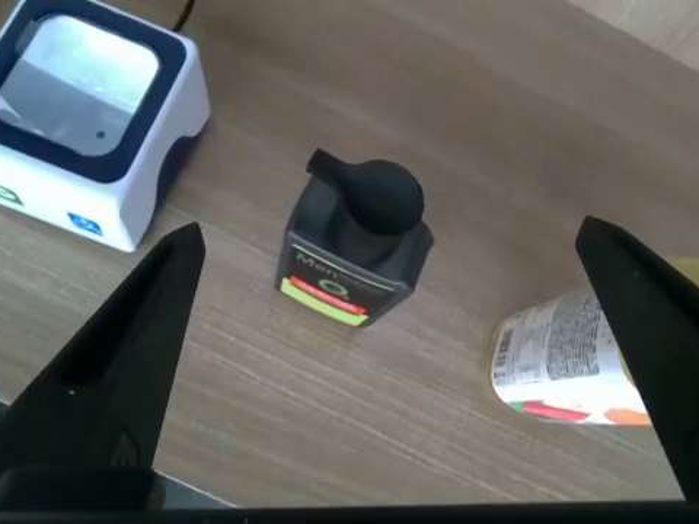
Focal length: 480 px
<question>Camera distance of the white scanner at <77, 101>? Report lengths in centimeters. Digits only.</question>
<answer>24.3</answer>
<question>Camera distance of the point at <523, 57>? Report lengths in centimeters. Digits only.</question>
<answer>39.5</answer>
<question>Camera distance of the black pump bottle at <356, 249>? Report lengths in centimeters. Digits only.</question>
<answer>19.8</answer>
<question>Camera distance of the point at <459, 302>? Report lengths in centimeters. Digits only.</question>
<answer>31.7</answer>
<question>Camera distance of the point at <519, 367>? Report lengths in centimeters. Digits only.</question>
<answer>26.3</answer>
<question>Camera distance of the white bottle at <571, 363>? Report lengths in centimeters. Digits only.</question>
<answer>21.9</answer>
